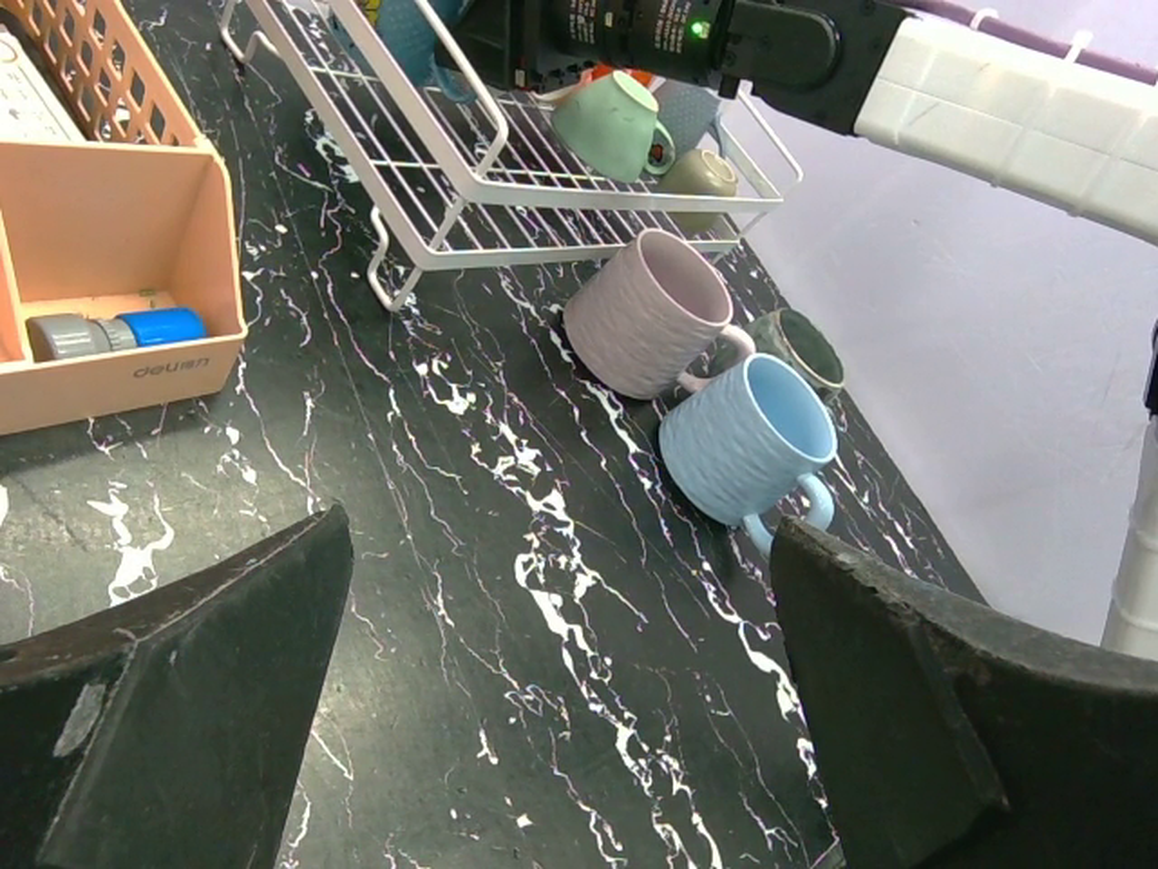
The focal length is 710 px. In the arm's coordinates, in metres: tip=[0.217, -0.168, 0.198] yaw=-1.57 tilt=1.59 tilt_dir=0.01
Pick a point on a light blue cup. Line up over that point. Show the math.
Light blue cup: pixel (749, 439)
Where the gripper would land: (272, 761)
Offset right in the picture: about 0.226 m
Offset up in the picture: about 0.222 m
Picture right, in the arm's axes = (cos(yaw), sin(yaw)) = (cos(-1.57), sin(-1.57)) = (0.001, -1.000)
Picture up, in the arm's axes = (-sin(yaw), cos(yaw)) = (1.000, 0.001)
Move = offset right * picture right + offset up * picture up = 0.226 * (0.001, -1.000) + 0.222 * (1.000, 0.001) = (0.222, -0.226) m
New position = tip + move = (0.217, -0.168) + (0.222, -0.226) = (0.439, -0.394) m
Distance to move = sqrt(0.222^2 + (-0.226)^2) = 0.317 m
Already lined up (within 0.02 m)? 0.317 >= 0.02, so no
